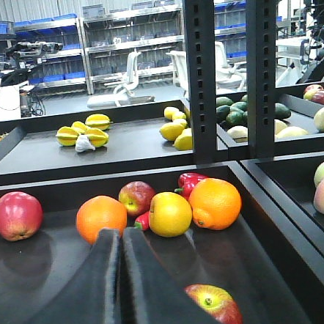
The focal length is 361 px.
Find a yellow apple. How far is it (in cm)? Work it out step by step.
Pixel: (170, 212)
Edges: (170, 192), (170, 237)
Apparent size = 237 − 192 = 45 px
Actual size ≈ 8.0 cm
Distance from the camera = focal length × actual size / apparent size = 361 × 8.0 / 45 = 64.2 cm
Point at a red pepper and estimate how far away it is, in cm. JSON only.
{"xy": [188, 180], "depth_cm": 75.6}
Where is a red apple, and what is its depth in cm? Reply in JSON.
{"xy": [218, 305], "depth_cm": 39.2}
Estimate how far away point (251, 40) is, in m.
0.75
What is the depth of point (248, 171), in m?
0.75
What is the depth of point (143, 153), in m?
1.15
